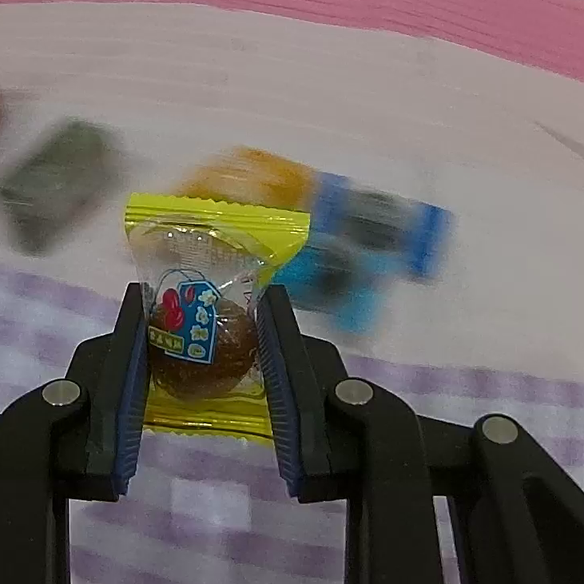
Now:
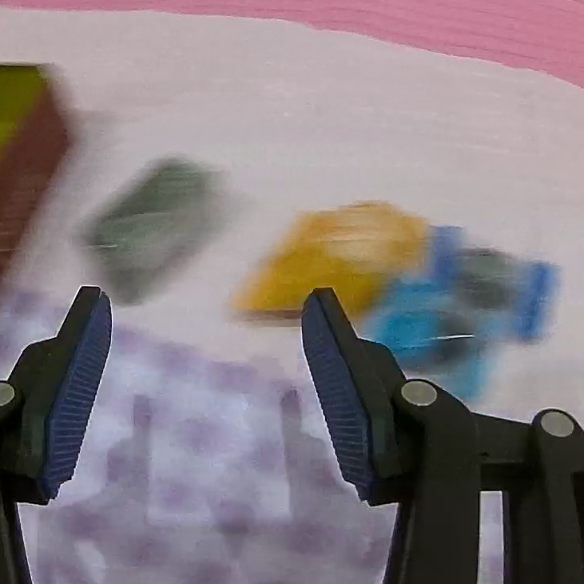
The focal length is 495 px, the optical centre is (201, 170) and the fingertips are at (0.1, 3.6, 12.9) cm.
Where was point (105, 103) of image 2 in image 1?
[23, 83]
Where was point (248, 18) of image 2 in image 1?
[162, 3]
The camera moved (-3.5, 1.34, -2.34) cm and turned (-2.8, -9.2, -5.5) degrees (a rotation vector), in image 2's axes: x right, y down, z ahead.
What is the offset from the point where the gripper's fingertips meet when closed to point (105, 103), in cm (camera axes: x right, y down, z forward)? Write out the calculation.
Match in image 1: (23, 83)
Lens distortion: too large to triangulate
Depth ≈ 29.8 cm
Right of the camera = (x - centre x) * depth / focal length = (105 - 201) * 29.8 / 495 = -5.8 cm
Down from the camera = (y - centre y) * depth / focal length = (103 - 170) * 29.8 / 495 = -4.0 cm
From the fingertips = (right, down, depth) - fingertips = (-5.8, -4.0, 29.8) - (0.1, 3.6, 12.9) = (-5.9, -7.6, 16.9) cm
Would closing now pinch that exact spot? no
